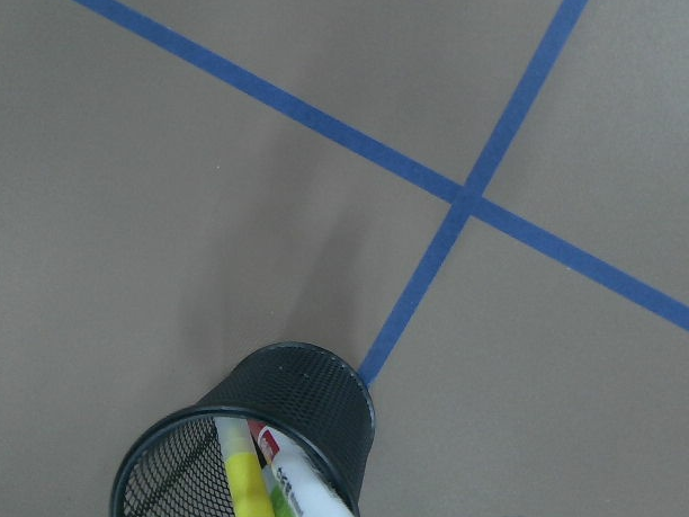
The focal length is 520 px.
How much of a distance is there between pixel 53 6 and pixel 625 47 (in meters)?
0.282

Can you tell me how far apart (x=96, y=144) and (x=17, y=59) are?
2.46 inches

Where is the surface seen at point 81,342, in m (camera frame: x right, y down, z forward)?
(-0.144, 0.046, 0.287)

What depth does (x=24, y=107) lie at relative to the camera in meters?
0.278

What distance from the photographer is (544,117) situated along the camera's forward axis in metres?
0.243

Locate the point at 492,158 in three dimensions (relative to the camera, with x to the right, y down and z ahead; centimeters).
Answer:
(7.0, -4.8, 24.8)

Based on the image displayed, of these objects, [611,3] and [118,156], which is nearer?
[611,3]

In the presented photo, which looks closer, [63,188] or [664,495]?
[664,495]

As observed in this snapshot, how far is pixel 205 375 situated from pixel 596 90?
239 mm

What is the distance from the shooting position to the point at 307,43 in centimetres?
25.4

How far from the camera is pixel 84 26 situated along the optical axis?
0.269 m

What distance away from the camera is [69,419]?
0.293 meters

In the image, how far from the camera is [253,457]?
0.194m

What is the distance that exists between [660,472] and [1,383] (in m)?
0.353

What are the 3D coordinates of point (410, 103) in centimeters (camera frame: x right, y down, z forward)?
(3.2, -7.4, 25.0)

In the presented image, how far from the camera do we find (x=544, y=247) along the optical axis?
0.816ft

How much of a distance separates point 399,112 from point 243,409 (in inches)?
6.07

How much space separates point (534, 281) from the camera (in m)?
0.251

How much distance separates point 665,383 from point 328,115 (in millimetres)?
207

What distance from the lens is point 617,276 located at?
24.5 centimetres
